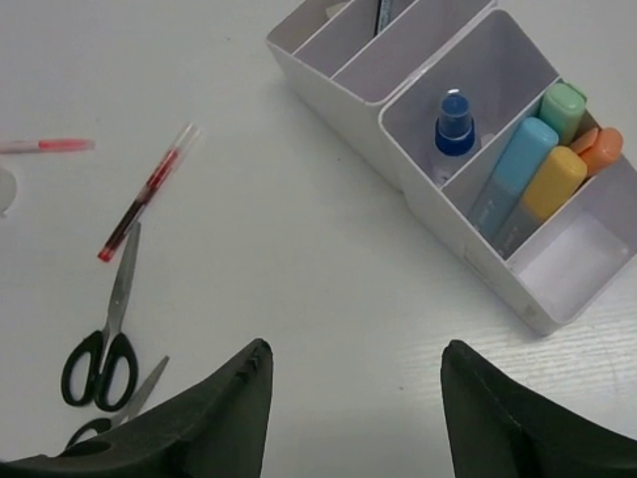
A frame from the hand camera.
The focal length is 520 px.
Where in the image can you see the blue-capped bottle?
<455, 122>
